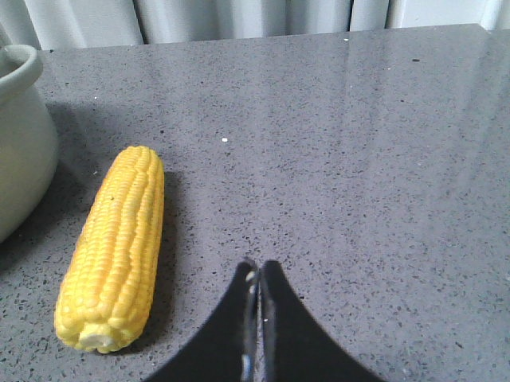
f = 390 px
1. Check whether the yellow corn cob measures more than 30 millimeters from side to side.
Yes.
